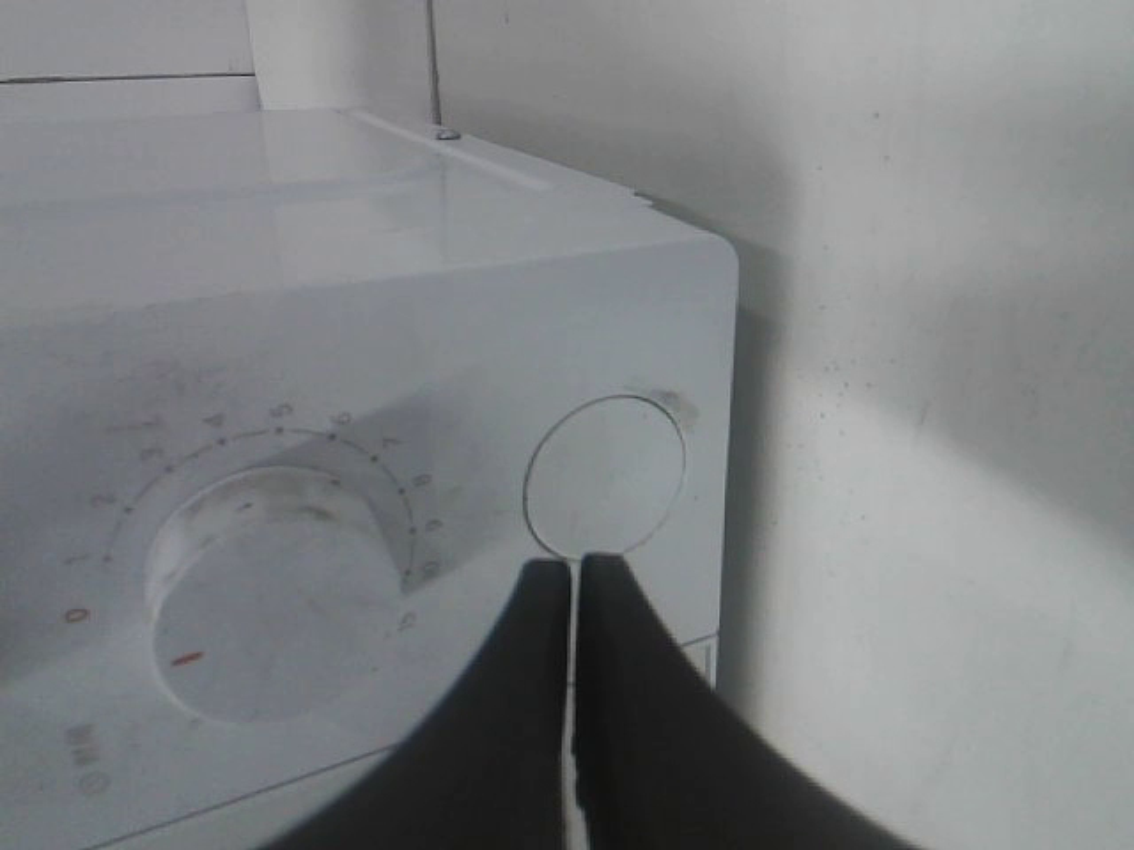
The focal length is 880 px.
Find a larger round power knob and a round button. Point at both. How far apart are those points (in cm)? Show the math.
Larger round power knob: at (273, 594), depth: about 13.2 cm
Round button: at (608, 468), depth: about 17.1 cm
Offset across the image: about 5.4 cm
Depth offset = 17.1 - 13.2 = 3.9 cm
Distance = sqrt(offset across the image^2 + depth offset^2) = sqrt(5.4^2 + 3.9^2) = 6.7 cm
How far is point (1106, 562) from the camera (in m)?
0.13
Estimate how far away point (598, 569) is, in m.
0.11
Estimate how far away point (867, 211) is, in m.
0.16
